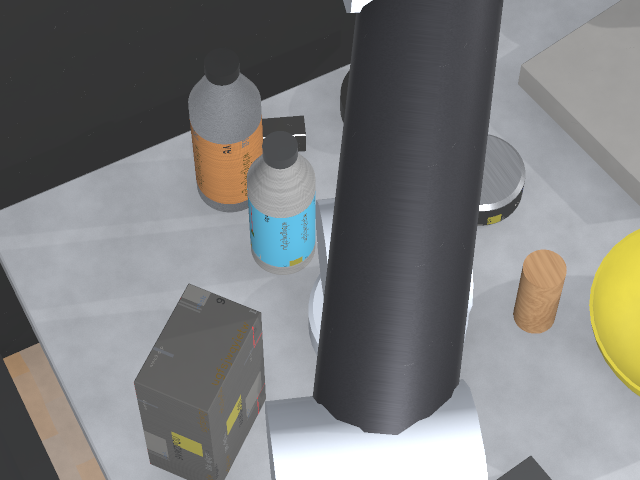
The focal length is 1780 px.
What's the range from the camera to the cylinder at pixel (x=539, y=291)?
1.52m
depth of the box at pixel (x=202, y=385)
1.38m
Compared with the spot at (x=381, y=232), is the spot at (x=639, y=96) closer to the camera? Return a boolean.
false
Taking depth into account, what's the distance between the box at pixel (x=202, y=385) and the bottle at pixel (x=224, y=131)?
0.26m
